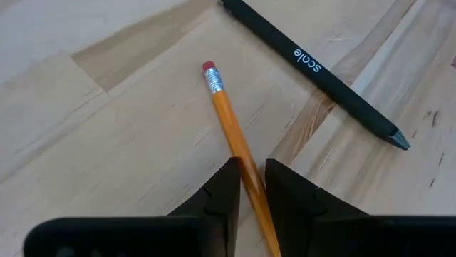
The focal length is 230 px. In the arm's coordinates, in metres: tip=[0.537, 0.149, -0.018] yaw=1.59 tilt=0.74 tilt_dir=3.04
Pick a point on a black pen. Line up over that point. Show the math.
Black pen: at (313, 68)
Where the gripper would land: (254, 168)
Gap right in the image ~ 0.024 m
Gap up in the image ~ 0.042 m
Image right, in the arm's axes = (cos(yaw), sin(yaw)) = (cos(1.59), sin(1.59)) = (-0.019, 1.000)
Image up, in the arm's axes = (-sin(yaw), cos(yaw)) = (-1.000, -0.019)
Move = gap right * image right + gap up * image up = 0.024 * (-0.019, 1.000) + 0.042 * (-1.000, -0.019) = (-0.042, 0.023) m
Target = tip + move = (0.537, 0.149) + (-0.042, 0.023) = (0.495, 0.172) m
Length of the move = sqrt((-0.042)**2 + 0.023**2) = 0.048 m
Already lined up (within 0.02 m)? 0.048 >= 0.02, so no
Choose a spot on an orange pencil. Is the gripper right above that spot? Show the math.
Orange pencil: at (226, 118)
Where the gripper would land: (254, 168)
Gap right in the image ~ -0.016 m
Gap up in the image ~ 0.016 m
Image right, in the arm's axes = (cos(yaw), sin(yaw)) = (cos(1.59), sin(1.59)) = (-0.019, 1.000)
Image up, in the arm's axes = (-sin(yaw), cos(yaw)) = (-1.000, -0.019)
Move = gap right * image right + gap up * image up = -0.016 * (-0.019, 1.000) + 0.016 * (-1.000, -0.019) = (-0.016, -0.016) m
Target = tip + move = (0.537, 0.149) + (-0.016, -0.016) = (0.521, 0.133) m
Length of the move = sqrt((-0.016)**2 + (-0.016)**2) = 0.023 m
Lined up (within 0.02 m)? 0.023 >= 0.02, so no
